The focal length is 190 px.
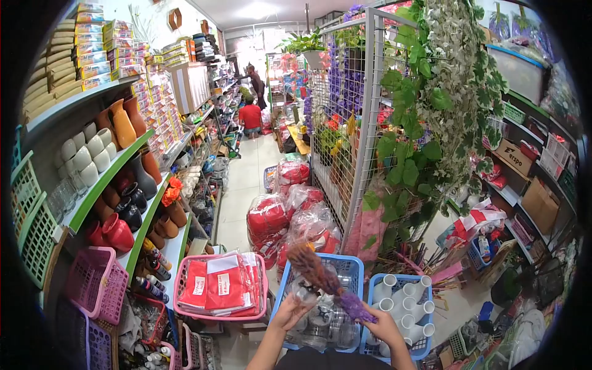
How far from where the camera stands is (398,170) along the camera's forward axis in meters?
0.651

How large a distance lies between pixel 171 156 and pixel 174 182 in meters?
0.253

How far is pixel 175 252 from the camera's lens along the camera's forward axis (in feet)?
3.428

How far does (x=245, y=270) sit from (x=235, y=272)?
4.9cm

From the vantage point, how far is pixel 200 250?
4.575 feet

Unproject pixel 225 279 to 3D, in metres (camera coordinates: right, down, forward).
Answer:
(-0.323, 0.415, 0.695)

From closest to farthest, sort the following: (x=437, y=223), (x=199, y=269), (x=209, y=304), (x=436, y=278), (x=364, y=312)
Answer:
(x=364, y=312)
(x=209, y=304)
(x=199, y=269)
(x=436, y=278)
(x=437, y=223)

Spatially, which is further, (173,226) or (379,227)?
(173,226)

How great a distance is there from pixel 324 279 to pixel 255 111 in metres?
3.429

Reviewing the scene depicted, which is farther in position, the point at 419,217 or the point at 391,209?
the point at 419,217

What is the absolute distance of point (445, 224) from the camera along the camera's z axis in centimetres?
167.3

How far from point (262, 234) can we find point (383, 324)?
4.200ft

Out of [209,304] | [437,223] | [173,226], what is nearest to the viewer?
[209,304]

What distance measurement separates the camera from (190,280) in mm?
708

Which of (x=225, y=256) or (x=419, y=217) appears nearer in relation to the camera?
(x=225, y=256)

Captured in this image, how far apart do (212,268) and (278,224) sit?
2.684 feet

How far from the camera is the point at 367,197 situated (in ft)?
2.440

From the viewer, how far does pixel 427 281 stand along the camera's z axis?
1.927ft

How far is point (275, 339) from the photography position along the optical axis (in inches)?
14.24

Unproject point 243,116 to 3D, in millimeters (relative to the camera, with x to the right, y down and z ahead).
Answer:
(-1147, -1355, 3515)

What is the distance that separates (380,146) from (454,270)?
95.6 cm

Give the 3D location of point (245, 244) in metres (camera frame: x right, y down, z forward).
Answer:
(-0.594, 0.661, 1.897)

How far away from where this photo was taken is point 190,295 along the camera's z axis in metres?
0.645
